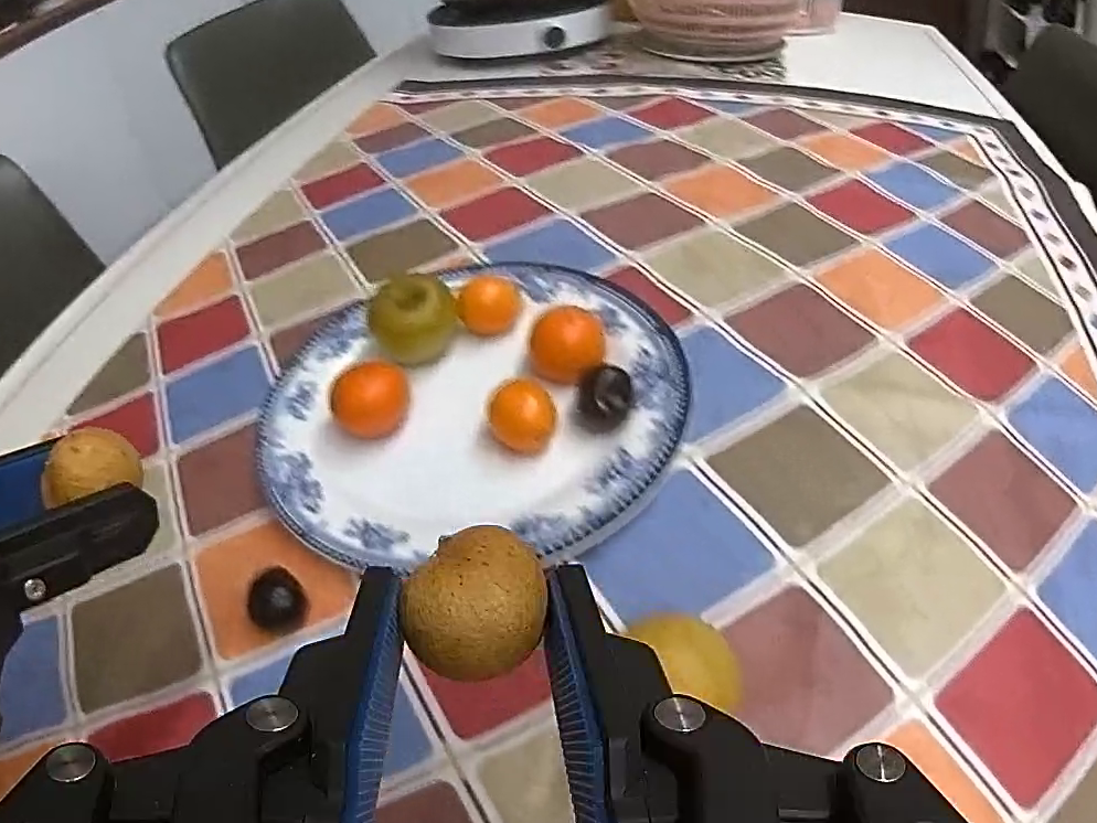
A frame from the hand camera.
Q: In a smallest-to-largest lineup, would putting the green apple before the yellow fruit at (477,601) be a mistake?
A: yes
Q: Would a student be correct in claiming the camera is closer to the green apple than to the yellow fruit at (477,601)?
A: no
Q: Is it false that the yellow fruit at (477,601) is bigger than the green apple in real life?
A: yes
Q: If your eyes travel down the frame, which of the green apple or the yellow fruit at (477,601) is the final one they meet?
A: the yellow fruit
Q: If the camera may only move in a straight line, which of the yellow fruit at (477,601) or the green apple is the longer trip to bump?
A: the green apple
